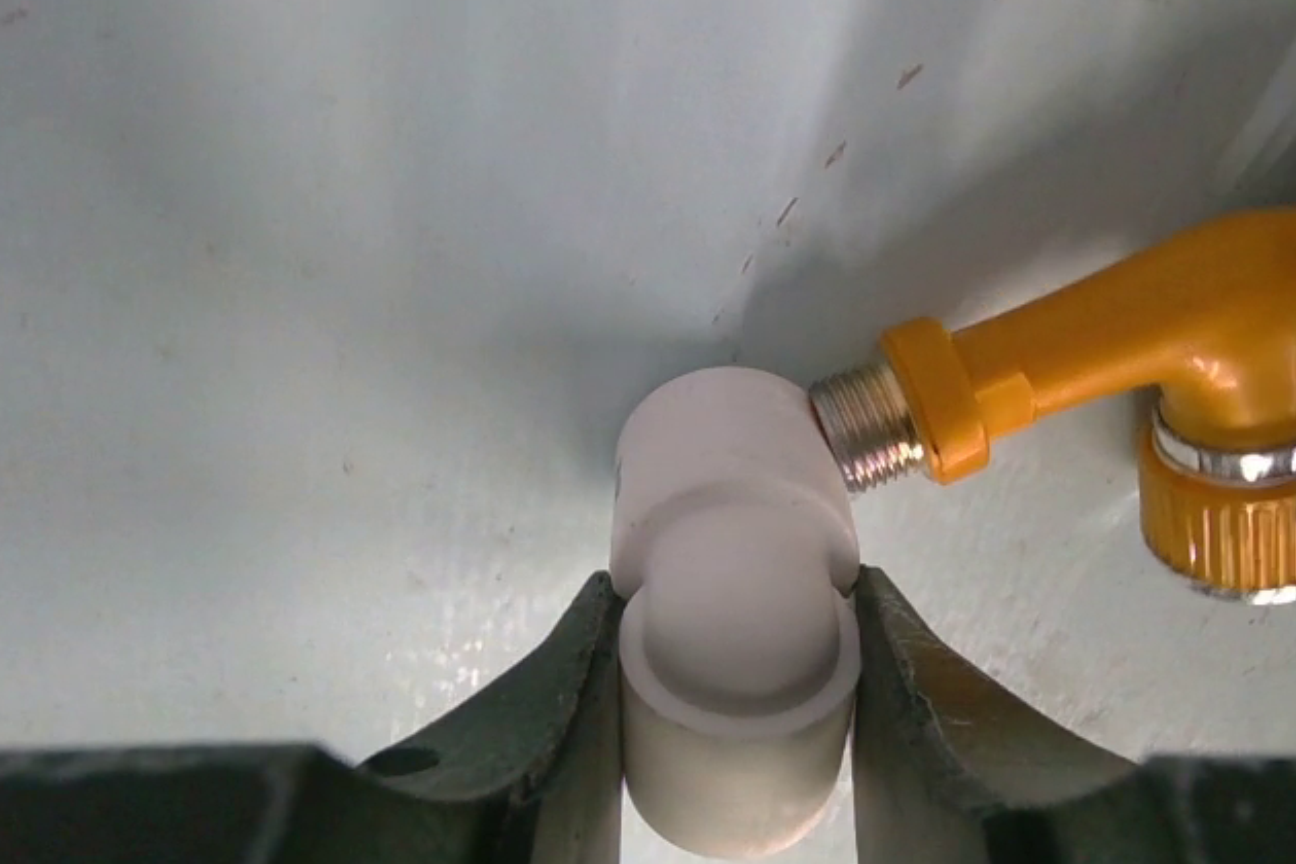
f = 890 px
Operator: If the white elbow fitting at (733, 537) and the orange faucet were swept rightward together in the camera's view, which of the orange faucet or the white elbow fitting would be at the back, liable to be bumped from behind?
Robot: The white elbow fitting.
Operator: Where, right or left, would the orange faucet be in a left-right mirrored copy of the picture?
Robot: Left.
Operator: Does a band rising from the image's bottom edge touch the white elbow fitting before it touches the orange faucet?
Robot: Yes.
